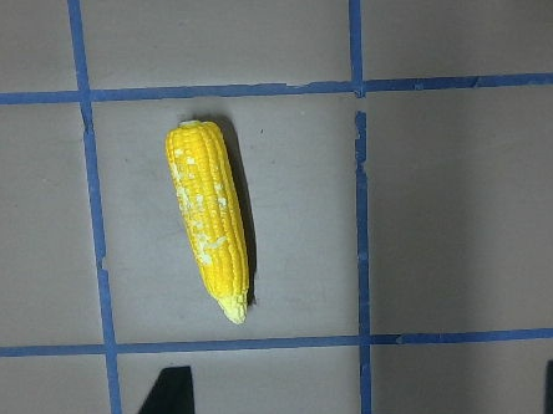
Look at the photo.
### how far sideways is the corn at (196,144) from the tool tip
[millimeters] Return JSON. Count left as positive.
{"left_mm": 114}

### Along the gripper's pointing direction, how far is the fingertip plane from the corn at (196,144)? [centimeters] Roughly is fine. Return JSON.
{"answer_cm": 31}

